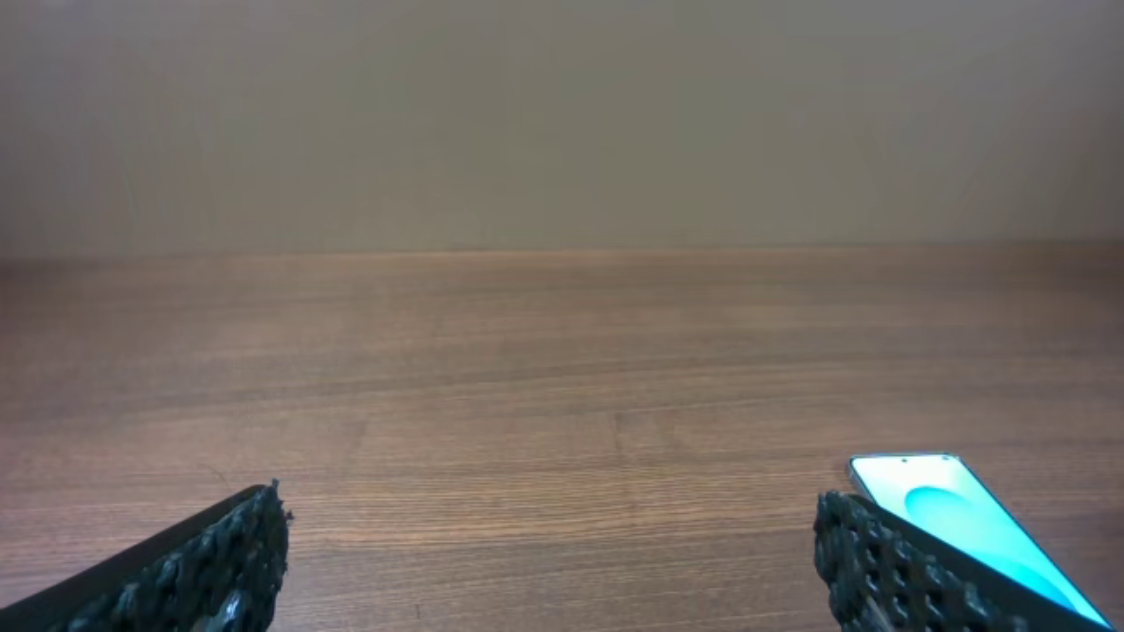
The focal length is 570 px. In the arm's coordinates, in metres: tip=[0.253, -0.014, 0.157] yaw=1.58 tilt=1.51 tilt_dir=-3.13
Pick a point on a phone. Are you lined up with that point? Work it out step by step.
Phone: pixel (922, 485)
Where the gripper would land if lowered vertically: below the picture
Error right in the picture ~ 0.209 m
Error up in the picture ~ 0.168 m
Picture right, in the arm's axes = (cos(yaw), sin(yaw)) = (cos(1.58), sin(1.58)) = (-0.009, 1.000)
Picture up, in the arm's axes = (-sin(yaw), cos(yaw)) = (-1.000, -0.009)
Move = error right * picture right + error up * picture up = 0.209 * (-0.009, 1.000) + 0.168 * (-1.000, -0.009) = (-0.170, 0.207) m
Target = tip + move = (0.253, -0.014) + (-0.170, 0.207) = (0.083, 0.193) m
Length of the move = sqrt((-0.170)**2 + 0.207**2) = 0.268 m
Lined up (within 0.02 m)? 0.268 >= 0.02, so no
